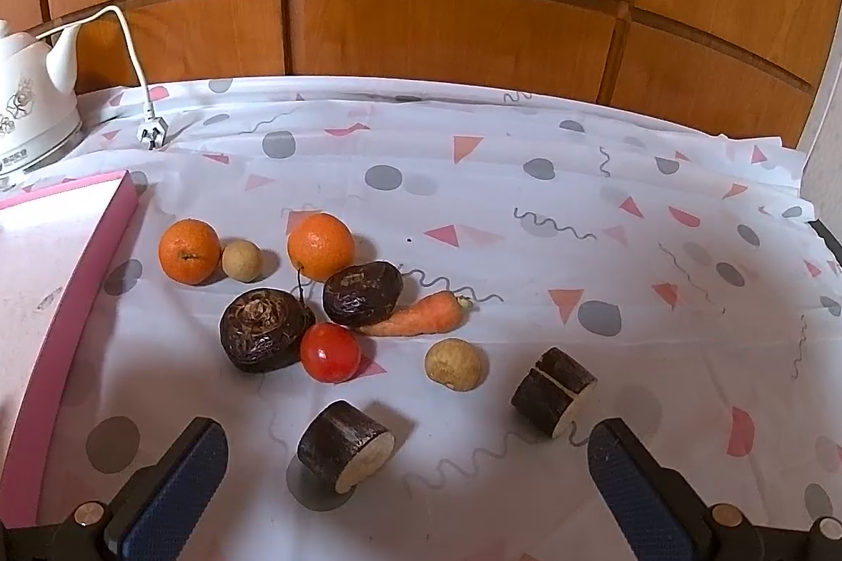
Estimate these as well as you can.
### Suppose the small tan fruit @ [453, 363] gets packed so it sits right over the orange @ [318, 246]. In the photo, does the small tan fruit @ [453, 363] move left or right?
left

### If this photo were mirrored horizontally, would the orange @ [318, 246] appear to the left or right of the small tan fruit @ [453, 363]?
right

